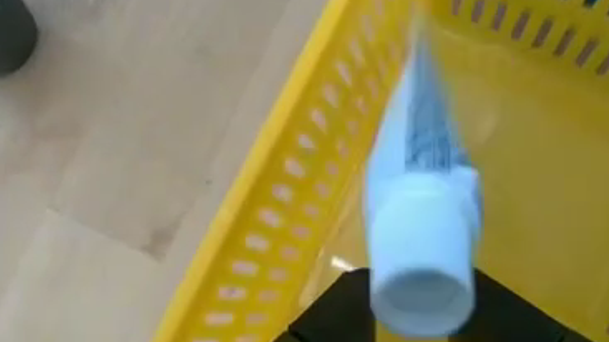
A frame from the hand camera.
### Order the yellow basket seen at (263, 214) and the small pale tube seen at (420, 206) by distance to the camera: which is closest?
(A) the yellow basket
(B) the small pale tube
B

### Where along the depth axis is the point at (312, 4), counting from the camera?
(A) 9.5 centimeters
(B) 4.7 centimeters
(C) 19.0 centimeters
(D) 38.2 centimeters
C

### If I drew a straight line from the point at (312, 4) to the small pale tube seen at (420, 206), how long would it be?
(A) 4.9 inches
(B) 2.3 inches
A

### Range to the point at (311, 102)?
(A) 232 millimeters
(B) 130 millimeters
B

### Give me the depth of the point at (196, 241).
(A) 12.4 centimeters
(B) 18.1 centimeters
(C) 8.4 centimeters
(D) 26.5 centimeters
B

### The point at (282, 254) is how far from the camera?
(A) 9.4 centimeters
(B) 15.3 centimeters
B

